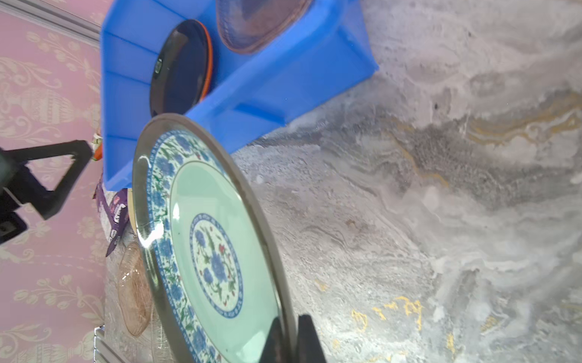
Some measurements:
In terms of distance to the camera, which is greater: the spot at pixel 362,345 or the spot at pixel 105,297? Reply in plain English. The spot at pixel 105,297, by depth.
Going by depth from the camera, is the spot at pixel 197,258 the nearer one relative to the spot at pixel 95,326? yes
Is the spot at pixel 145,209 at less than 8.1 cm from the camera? no
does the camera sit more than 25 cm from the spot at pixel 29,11 yes
